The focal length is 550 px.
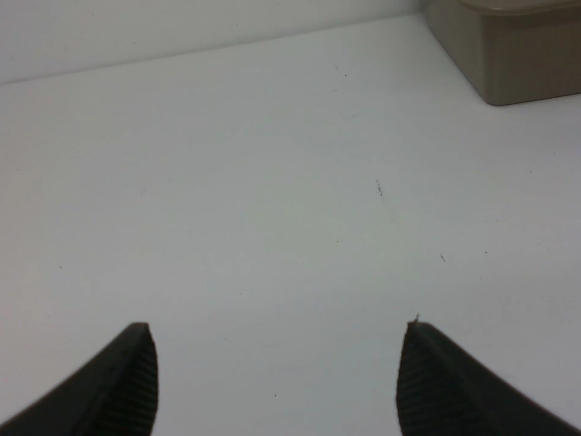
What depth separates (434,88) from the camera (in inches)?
17.97

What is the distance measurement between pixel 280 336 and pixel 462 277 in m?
0.105

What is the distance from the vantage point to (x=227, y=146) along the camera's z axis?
0.421 metres

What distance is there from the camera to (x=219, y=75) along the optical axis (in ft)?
1.680

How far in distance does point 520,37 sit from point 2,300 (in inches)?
14.34

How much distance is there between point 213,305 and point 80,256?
0.101 m

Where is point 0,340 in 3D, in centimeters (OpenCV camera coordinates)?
(-16.0, 6.8, 29.6)

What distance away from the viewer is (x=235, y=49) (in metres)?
0.549

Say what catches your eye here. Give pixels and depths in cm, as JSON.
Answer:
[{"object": "bin", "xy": [537, 66], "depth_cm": 39.4}]

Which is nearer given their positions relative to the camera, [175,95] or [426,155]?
[426,155]

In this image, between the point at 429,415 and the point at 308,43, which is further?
the point at 308,43

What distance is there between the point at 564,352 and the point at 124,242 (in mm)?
255

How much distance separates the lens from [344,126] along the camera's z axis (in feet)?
1.404

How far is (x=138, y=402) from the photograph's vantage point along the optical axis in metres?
0.102

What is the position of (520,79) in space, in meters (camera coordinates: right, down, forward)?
(0.164, -0.099, 0.402)

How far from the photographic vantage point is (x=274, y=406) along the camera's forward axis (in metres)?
0.254

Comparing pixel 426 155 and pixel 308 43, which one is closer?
pixel 426 155

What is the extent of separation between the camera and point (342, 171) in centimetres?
38.5
